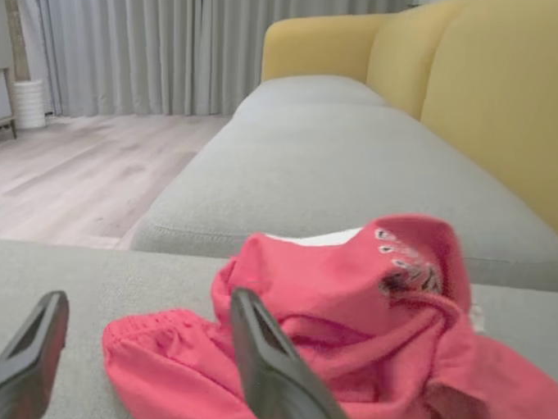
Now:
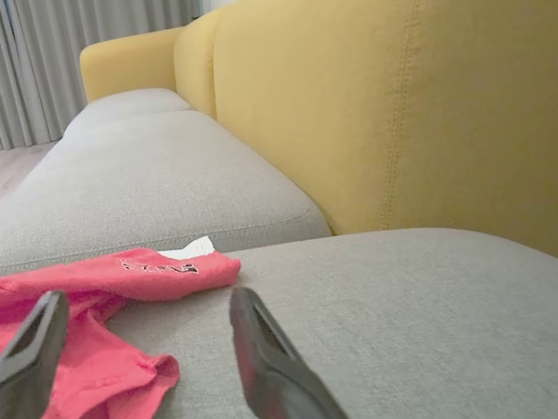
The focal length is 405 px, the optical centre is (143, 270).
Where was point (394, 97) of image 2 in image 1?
out of view
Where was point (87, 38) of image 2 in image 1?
[276, 14]
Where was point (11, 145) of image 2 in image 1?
[170, 111]
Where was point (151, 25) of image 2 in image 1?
[350, 8]
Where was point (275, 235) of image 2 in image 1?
[518, 277]
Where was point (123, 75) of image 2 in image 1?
[308, 58]
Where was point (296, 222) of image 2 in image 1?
[548, 268]
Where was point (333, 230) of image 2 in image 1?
out of view
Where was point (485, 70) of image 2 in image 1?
out of view
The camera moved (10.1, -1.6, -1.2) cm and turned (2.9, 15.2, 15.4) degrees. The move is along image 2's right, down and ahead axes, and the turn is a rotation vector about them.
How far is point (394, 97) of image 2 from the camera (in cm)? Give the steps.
Match in image 1: out of view, so can't triangulate
Depth ≈ 44.8 cm
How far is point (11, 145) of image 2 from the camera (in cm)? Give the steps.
Match in image 1: (170, 111)
Lens distortion: small
Corrected for the turn = (170, 111) rotated by (-2.9, -15.2, -15.4) degrees = (22, 143)
Disparity in x = 22 - 11 = 11 px
Pixels from centre = 22 - 143 = -121 px
Depth = (focal length * move right - pixels from centre * move ahead) / disparity = (405 * 10.1 - (-121) * (-1.2)) / 11 = (4090.5 - 145.2) / 11 = 3945.3 / 11 = 358.7 cm
